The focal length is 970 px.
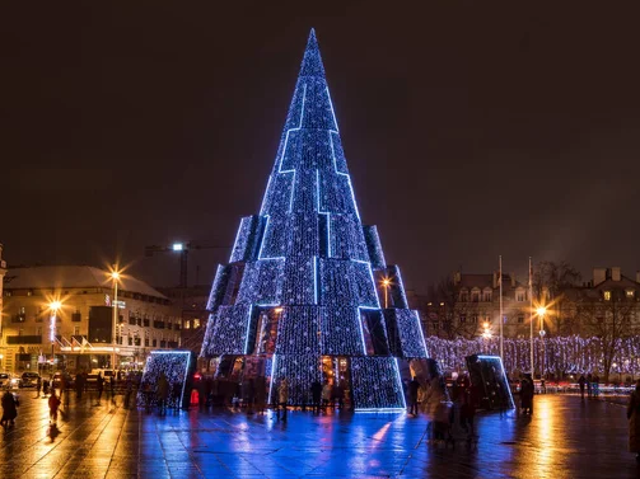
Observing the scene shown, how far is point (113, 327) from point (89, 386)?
5.30m

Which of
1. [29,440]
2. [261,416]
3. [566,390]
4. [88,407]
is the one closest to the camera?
[29,440]

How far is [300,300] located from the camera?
40343 millimetres

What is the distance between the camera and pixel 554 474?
18322 millimetres

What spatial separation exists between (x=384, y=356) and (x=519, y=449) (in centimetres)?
1597

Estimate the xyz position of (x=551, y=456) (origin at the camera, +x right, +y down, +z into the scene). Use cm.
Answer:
(523, 492, 2187)

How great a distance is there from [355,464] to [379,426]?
1119cm

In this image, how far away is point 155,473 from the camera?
17812 mm

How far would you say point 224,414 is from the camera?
3678cm

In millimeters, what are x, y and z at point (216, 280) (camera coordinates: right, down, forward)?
(-4832, 1909, 45377)

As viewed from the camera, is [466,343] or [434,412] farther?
[466,343]

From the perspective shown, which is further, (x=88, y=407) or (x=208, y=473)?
(x=88, y=407)

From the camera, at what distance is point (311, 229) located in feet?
137

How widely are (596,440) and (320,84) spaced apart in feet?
76.9

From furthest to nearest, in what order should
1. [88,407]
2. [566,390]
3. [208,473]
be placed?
1. [566,390]
2. [88,407]
3. [208,473]

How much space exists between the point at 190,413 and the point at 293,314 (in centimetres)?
579

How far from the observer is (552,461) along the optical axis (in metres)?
20.7

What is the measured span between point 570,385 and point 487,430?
164ft

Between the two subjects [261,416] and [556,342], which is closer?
[261,416]

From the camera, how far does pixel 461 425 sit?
27697 mm

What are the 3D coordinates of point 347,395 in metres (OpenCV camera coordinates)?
(1.24, 6.92, 42.78)

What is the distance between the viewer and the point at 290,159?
144ft

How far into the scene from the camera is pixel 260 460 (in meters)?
20.2
